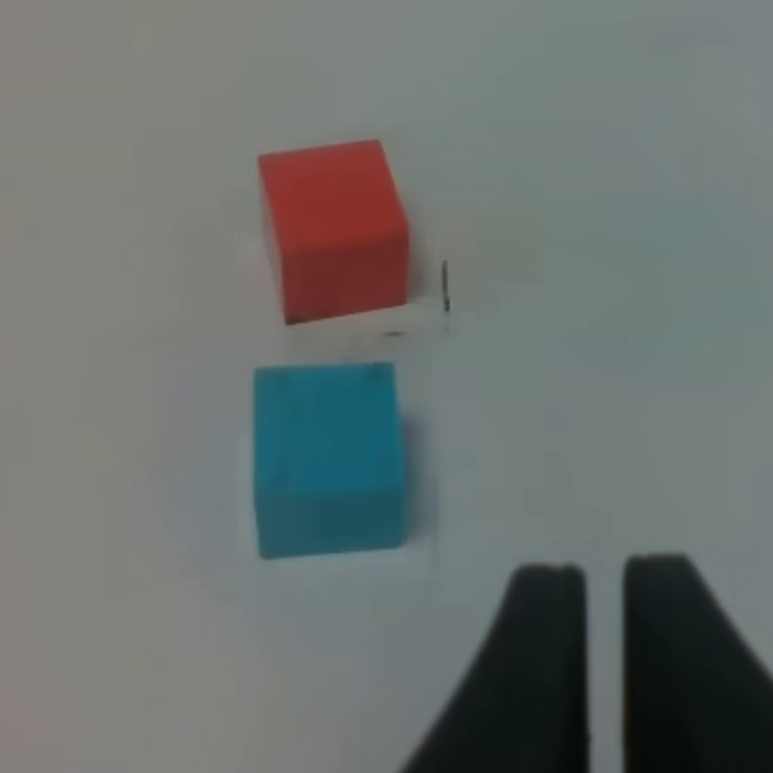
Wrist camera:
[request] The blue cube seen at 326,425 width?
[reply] 40 mm
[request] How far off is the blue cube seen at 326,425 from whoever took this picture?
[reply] 364 mm
